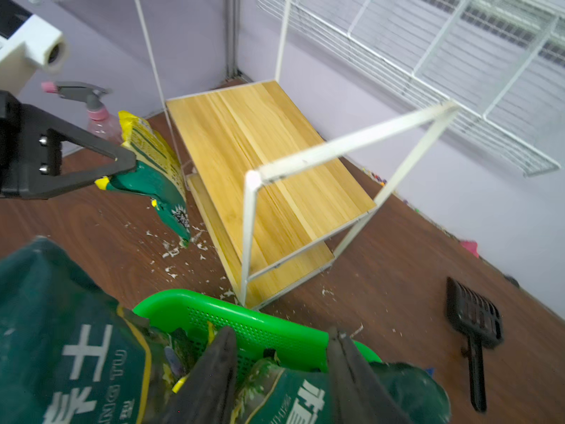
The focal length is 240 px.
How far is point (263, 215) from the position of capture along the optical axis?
0.962 ft

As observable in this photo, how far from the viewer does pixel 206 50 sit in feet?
2.24

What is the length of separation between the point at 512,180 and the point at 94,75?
0.91 metres

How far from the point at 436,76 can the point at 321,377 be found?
547mm

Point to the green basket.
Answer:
[232, 316]

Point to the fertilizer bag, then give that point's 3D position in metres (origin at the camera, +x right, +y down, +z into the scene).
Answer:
(155, 164), at (-0.138, -0.048, 0.256)

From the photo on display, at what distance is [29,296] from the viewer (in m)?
0.13

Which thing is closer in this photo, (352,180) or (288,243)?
(288,243)

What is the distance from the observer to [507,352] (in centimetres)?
48.4

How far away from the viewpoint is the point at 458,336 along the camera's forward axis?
481 millimetres

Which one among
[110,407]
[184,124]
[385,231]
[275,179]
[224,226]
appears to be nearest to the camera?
[275,179]

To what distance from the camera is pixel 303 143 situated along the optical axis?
0.37 m

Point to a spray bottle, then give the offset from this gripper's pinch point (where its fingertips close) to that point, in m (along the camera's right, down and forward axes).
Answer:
[98,110], offset (-0.330, -0.218, 0.322)

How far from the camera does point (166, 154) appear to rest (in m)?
0.29

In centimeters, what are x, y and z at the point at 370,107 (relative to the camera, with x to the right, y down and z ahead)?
(21.3, -23.6, 57.4)

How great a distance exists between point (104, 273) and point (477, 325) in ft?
2.29

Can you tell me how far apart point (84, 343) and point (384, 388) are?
7.57 inches

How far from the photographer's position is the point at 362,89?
56.2 cm

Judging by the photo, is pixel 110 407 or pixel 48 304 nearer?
pixel 48 304

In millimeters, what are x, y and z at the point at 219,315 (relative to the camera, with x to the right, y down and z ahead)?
(-90, 136, 339)
